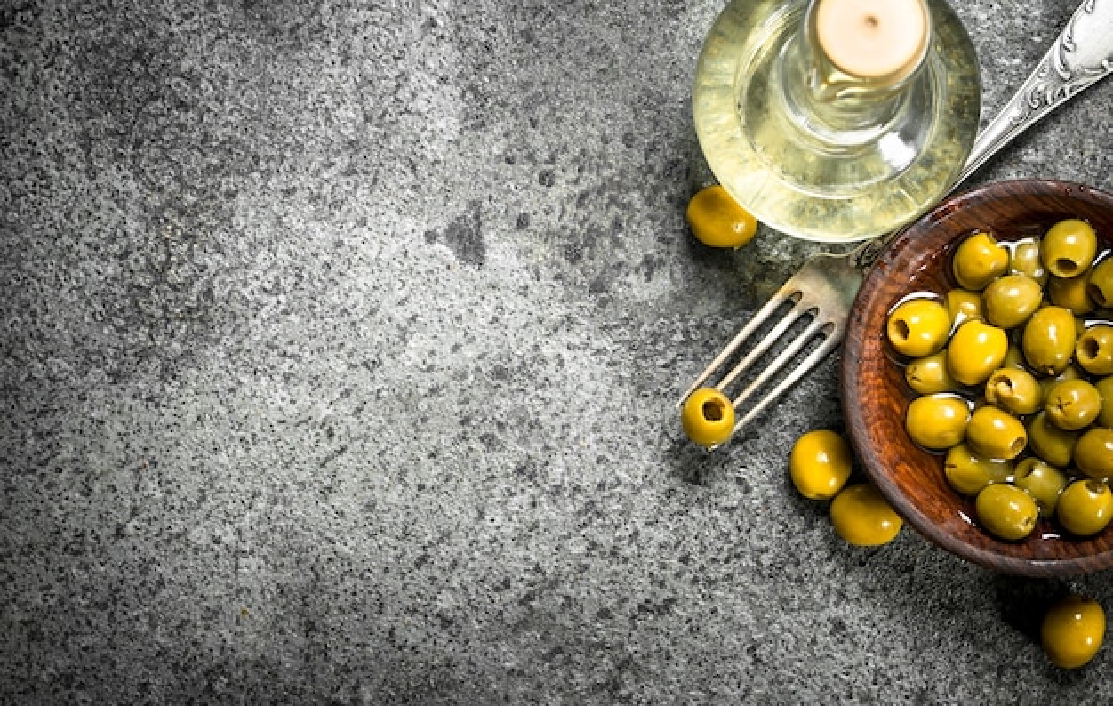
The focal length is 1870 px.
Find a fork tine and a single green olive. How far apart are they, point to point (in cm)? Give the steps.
Fork tine: at (745, 335), depth ≈ 57.2 cm
Single green olive: at (864, 516), depth ≈ 56.2 cm
Gap in the image plane ≈ 6.5 cm
Depth gap = 57.2 - 56.2 = 1.0 cm
Distance = sqrt(gap in the image plane^2 + depth gap^2) = sqrt(6.5^2 + 1.0^2) = 6.6 cm
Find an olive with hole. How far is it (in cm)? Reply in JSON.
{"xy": [1049, 340], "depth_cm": 53.2}
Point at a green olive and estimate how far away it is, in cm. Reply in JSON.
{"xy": [1072, 632], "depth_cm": 56.5}
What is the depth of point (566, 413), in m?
0.584
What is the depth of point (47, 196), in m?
0.595
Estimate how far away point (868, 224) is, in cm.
54.7
